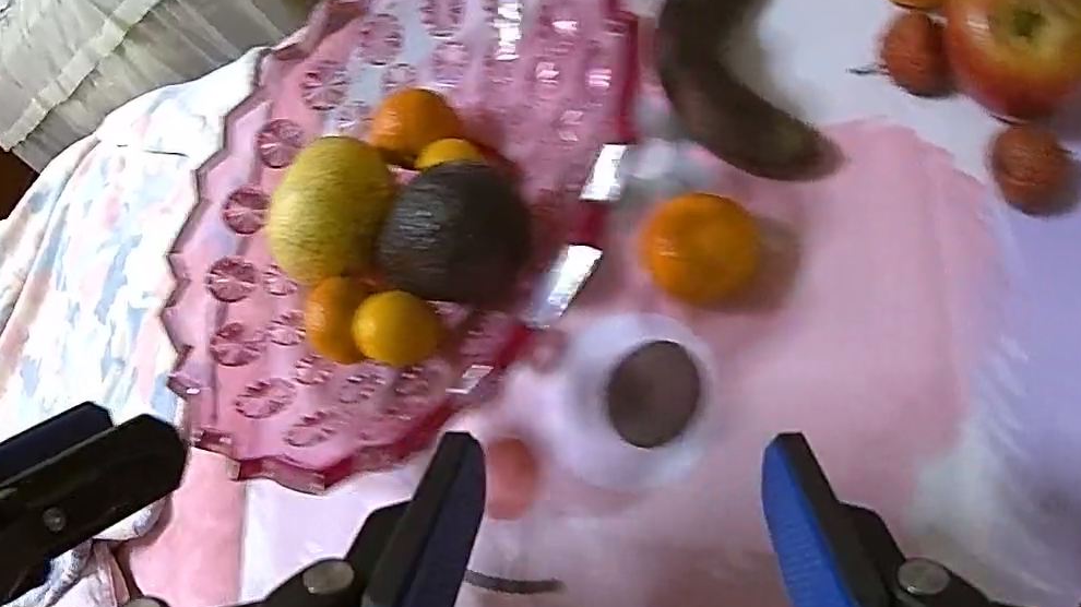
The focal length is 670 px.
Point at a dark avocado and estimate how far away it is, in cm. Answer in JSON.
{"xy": [453, 238], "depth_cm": 24.6}
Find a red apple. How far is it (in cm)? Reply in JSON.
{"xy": [1023, 26], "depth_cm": 19.1}
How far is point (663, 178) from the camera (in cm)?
28.5
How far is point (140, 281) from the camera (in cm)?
67.6
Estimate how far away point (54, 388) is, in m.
0.71
